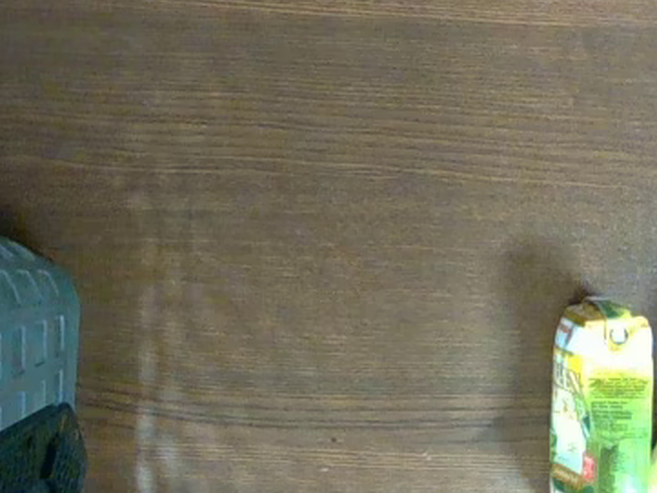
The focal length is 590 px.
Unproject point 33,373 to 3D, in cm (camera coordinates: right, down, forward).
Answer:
(-15.9, 6.9, 33.5)

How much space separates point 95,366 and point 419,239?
8.96 inches

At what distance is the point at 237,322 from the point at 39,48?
0.740ft

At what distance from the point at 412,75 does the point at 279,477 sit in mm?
277

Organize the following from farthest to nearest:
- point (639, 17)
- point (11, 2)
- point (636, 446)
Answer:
point (11, 2), point (639, 17), point (636, 446)

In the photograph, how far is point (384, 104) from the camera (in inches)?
15.16

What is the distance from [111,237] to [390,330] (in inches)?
7.58

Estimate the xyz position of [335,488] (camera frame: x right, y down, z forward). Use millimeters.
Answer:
(6, 157, 390)

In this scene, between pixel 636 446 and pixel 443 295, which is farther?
pixel 443 295

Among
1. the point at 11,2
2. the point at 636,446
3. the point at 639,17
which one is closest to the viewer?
the point at 636,446

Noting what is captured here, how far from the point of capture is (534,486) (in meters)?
0.379

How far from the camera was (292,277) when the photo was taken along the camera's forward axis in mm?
391

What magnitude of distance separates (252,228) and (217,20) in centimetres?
14.0

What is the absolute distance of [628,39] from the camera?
14.61 inches

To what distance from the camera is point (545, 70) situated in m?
0.376

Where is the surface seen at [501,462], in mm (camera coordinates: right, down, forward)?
(113, 141, 381)

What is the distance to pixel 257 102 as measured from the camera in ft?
1.286

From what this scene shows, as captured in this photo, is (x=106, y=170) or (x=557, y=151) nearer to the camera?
(x=557, y=151)

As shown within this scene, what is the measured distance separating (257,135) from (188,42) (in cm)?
7.8

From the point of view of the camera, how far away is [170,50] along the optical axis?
0.396 meters

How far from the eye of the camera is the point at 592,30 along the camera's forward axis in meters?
0.373

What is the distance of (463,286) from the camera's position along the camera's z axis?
38.2 centimetres
